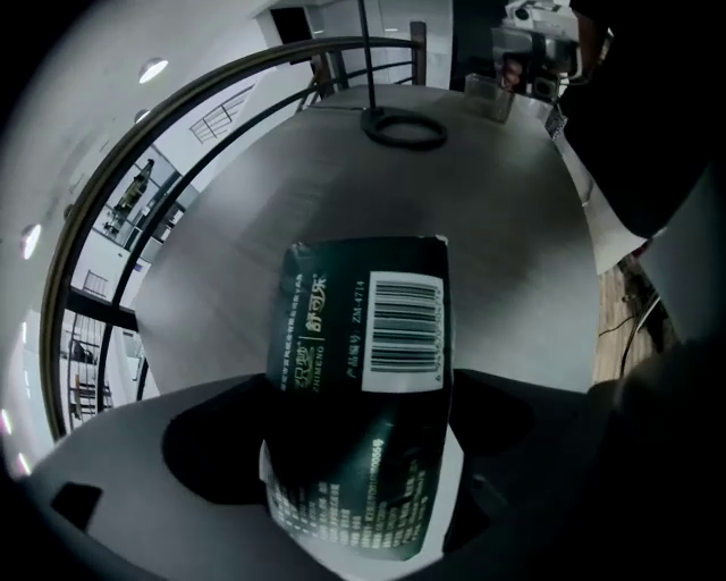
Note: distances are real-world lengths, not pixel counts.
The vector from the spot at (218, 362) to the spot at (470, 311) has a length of 28 cm.
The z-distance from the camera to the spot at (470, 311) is 14 cm.
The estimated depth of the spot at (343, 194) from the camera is 21 cm.
